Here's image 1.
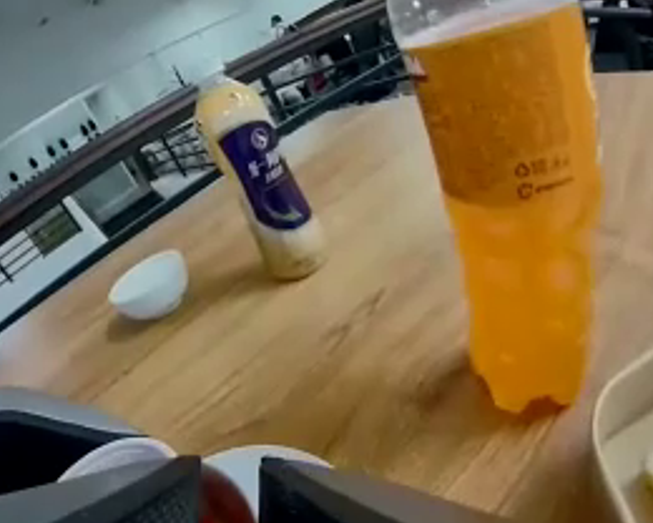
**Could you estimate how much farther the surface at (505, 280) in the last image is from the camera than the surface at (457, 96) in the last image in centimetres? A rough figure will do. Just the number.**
4

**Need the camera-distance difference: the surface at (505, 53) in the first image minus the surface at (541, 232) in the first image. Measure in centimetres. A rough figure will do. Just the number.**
-3

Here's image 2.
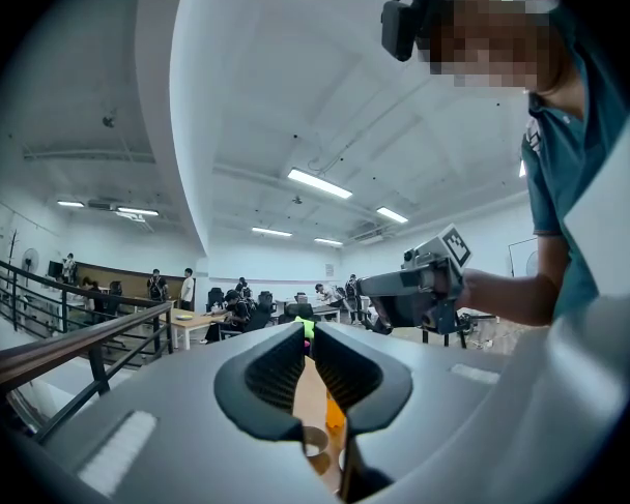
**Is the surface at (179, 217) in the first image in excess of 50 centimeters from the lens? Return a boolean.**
true

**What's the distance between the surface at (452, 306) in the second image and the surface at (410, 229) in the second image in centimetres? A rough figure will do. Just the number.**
555

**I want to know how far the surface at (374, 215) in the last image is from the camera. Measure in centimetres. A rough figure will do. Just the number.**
505

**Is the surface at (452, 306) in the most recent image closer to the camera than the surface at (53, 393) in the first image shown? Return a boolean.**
true

